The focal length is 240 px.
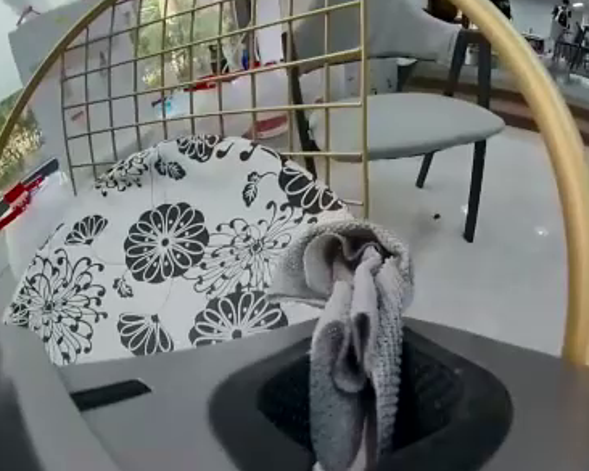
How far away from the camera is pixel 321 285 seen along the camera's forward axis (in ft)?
0.382

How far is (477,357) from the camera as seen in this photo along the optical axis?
62 mm

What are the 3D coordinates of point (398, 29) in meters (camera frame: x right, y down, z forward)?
(0.270, -0.615, 0.525)

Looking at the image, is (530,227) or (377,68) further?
(377,68)

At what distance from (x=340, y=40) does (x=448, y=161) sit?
0.821 m

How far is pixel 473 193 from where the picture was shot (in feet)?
1.924

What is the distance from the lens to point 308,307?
16.0 cm

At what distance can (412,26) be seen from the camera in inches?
19.50

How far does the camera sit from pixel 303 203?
7.76 inches

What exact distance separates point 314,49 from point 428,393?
72.8 cm

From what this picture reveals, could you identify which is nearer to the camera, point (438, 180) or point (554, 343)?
point (554, 343)

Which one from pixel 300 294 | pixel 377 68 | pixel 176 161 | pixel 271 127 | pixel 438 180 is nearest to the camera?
pixel 300 294

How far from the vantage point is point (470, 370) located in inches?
2.28

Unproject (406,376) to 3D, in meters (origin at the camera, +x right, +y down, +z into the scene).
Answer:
(0.039, 0.056, 0.082)

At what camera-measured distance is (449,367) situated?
0.062m

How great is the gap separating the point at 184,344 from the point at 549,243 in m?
1.056

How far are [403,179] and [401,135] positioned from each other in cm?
69.7

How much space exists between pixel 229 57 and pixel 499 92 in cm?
195.4

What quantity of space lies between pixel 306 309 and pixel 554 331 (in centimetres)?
77.5

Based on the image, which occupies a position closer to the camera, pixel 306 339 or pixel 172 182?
pixel 306 339

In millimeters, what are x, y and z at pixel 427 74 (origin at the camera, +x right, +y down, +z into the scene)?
(1046, -1356, 1555)

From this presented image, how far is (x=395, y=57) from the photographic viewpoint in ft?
1.930

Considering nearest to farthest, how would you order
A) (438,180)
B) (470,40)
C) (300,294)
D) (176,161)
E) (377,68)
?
(300,294) < (176,161) < (470,40) < (438,180) < (377,68)
